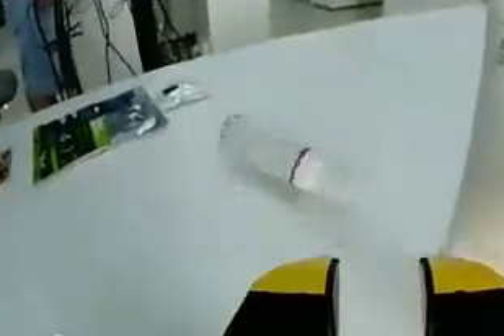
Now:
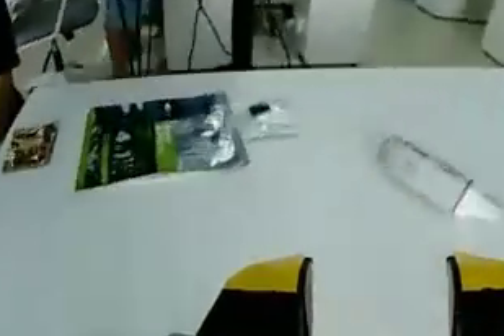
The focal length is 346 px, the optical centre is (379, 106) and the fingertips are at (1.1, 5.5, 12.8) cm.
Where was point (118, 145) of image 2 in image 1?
[62, 144]
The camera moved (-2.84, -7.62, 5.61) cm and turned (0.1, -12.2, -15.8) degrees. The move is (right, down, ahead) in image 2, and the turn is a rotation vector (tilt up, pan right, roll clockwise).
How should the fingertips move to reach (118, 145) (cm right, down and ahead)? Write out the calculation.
Match in image 1: (62, 144)
Lens distortion: too large to triangulate
Estimated depth ~ 23.9 cm
Right of the camera ~ -23.0 cm
Down from the camera ~ 3.4 cm
From the fingertips = (right, down, depth) - fingertips = (-23.0, 3.4, 23.9) - (1.1, 5.5, 12.8) = (-24.1, -2.1, 11.1) cm
Between the fingers? no
